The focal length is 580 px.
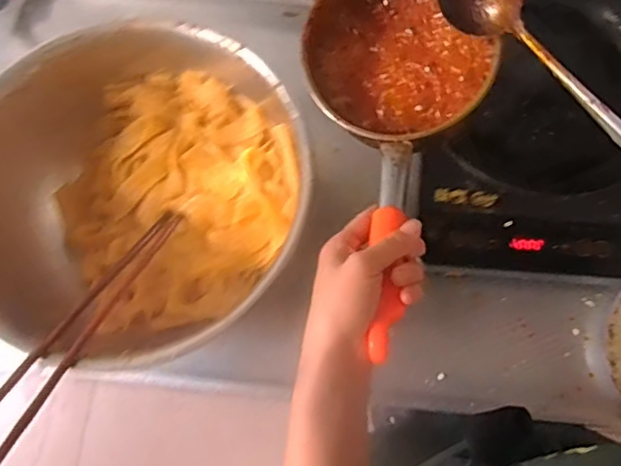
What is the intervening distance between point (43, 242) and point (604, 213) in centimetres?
68.3

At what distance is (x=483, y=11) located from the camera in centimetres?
46.9

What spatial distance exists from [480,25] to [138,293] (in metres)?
0.530

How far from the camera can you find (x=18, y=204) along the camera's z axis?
0.744m

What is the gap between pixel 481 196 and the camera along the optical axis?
2.315 feet

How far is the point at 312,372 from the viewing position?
370mm

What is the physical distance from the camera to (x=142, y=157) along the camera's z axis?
2.600 feet

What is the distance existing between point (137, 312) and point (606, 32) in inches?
26.91

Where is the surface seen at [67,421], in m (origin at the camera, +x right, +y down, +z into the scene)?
(-0.546, 0.433, 1.501)

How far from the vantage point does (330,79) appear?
1.765 feet

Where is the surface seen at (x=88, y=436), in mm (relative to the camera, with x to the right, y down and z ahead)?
(-505, 474, 1515)

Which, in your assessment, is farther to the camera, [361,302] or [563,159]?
[563,159]

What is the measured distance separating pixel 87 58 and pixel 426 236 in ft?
1.474

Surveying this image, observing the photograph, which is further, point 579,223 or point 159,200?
point 159,200

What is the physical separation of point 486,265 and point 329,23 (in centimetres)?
34.6

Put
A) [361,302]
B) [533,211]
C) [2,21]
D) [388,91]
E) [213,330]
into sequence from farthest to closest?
[2,21]
[533,211]
[213,330]
[388,91]
[361,302]

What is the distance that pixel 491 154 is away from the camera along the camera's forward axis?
2.307 feet

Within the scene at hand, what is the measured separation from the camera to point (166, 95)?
2.620ft

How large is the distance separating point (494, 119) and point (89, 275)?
21.97 inches

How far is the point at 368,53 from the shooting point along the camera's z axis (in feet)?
1.778

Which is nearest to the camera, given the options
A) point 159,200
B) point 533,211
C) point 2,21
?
point 533,211

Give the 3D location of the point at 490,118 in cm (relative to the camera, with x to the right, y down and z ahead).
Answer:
(22.7, -14.4, 69.7)

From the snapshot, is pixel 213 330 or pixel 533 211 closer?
pixel 213 330
